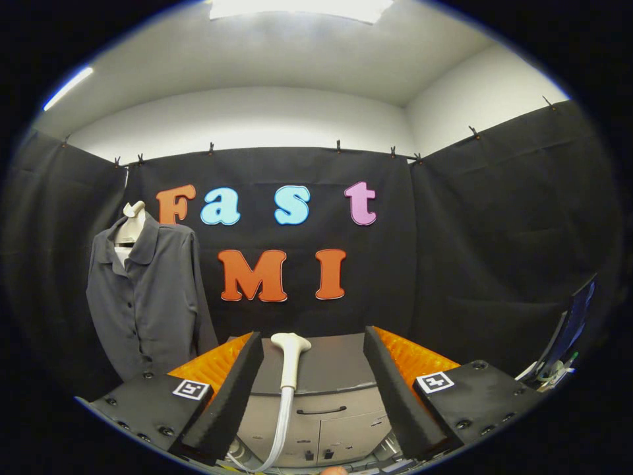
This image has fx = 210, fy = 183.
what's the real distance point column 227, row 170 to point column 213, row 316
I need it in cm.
99.2 centimeters
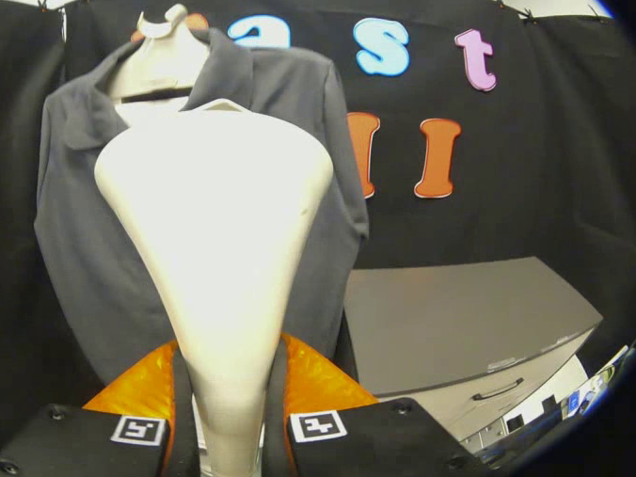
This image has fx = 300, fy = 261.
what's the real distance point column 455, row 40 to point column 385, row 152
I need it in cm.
55.9 centimeters
